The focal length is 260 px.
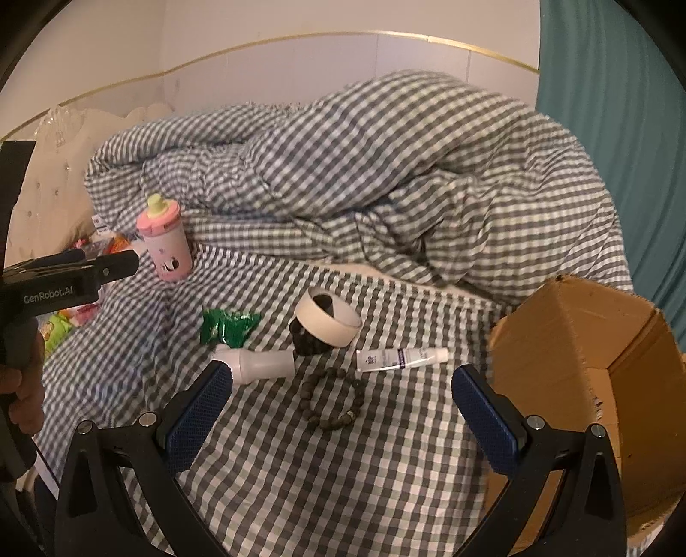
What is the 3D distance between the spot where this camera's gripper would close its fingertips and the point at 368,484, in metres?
0.174

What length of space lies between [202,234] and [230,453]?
404 mm

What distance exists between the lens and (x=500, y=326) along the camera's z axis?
10.52 inches

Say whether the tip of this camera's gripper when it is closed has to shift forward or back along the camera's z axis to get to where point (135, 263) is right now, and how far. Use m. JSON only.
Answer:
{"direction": "forward", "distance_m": 0.019}

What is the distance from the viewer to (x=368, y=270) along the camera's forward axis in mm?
456

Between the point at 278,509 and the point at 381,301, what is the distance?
0.308m

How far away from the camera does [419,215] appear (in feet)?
1.187

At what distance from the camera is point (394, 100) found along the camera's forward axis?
29.0cm

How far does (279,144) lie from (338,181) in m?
0.109

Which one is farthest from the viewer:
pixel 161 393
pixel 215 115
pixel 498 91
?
pixel 498 91

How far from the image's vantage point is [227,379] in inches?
4.09

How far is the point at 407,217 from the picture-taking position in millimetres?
383

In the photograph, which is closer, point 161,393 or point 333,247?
point 161,393

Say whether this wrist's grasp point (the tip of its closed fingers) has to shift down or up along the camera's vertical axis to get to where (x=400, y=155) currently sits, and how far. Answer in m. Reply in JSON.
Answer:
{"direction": "up", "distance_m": 0.215}

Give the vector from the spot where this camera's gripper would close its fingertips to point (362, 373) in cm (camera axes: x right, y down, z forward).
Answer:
(2.2, 6.7, 17.7)

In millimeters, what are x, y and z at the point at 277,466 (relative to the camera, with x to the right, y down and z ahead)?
(-66, 180, 217)

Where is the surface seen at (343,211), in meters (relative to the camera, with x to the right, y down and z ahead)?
(0.001, -0.126, 0.427)

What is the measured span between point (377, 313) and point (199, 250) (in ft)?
1.242

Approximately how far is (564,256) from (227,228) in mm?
582

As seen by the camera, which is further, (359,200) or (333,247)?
(333,247)

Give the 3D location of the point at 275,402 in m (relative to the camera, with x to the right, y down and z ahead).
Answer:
(-0.076, 0.129, 0.271)

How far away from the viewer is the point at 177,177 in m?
0.427

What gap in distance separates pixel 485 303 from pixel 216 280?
451 millimetres

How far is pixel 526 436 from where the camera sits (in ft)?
0.188

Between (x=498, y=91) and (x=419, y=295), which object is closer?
(x=419, y=295)

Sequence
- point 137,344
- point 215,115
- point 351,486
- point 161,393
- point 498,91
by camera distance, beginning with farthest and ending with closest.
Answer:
1. point 498,91
2. point 215,115
3. point 137,344
4. point 161,393
5. point 351,486

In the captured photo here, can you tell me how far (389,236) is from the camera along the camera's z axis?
429mm
